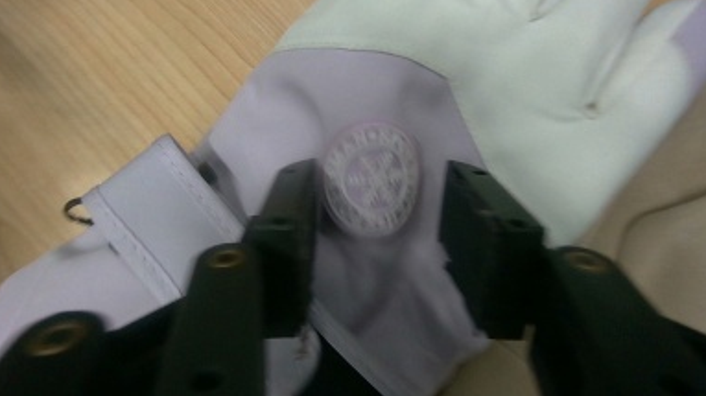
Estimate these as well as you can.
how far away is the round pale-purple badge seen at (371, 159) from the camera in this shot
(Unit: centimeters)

Roughly 9.5 centimeters.

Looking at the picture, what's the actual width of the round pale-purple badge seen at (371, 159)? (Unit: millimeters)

Roughly 21 millimeters.

